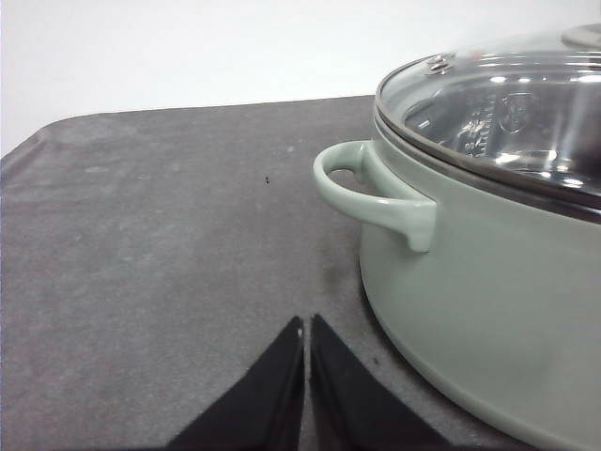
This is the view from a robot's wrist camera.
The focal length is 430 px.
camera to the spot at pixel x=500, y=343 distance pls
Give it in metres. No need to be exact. 0.17 metres.
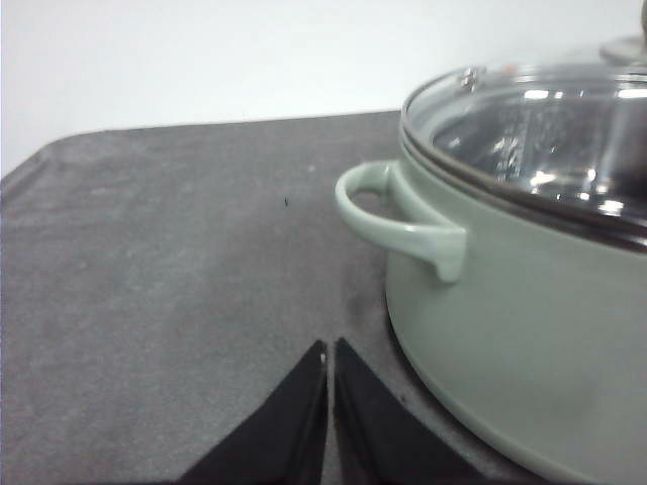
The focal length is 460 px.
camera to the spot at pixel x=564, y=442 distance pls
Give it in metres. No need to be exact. 0.18 metres.
